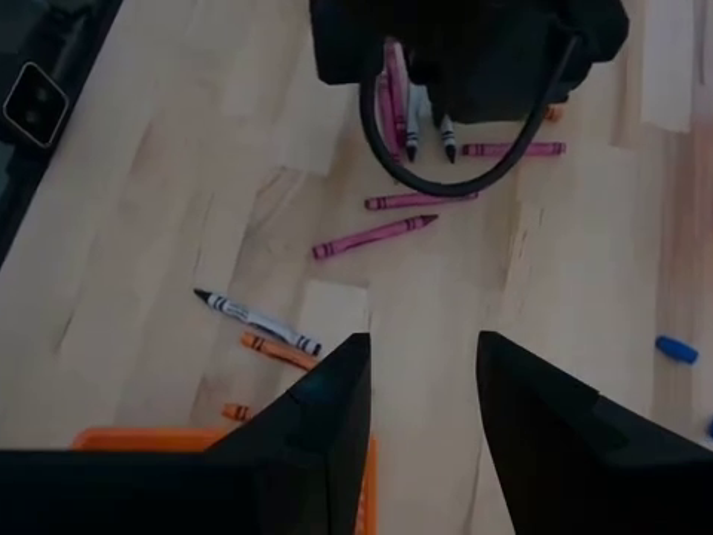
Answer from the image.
Q1. Shifting my gaze from the magenta crayon located at 378,205 to the grey-white crayon located at 216,299 in this shot, do my eyes move right or left?
A1. left

Q2. In a horizontally flipped copy of this photo, is the purple crayon located at 329,250 to the right or left of the grey-white crayon located at 216,299?
A2. left

